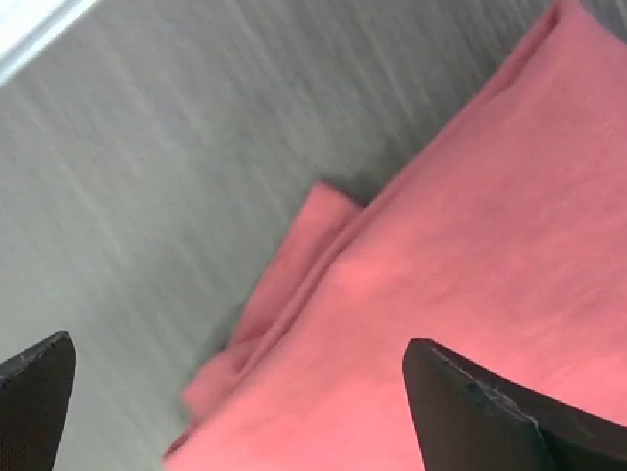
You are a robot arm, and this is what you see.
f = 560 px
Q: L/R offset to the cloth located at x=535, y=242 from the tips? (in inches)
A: 3.9in to the right.
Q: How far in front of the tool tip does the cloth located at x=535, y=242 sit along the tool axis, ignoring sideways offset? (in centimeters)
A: 5.1cm.
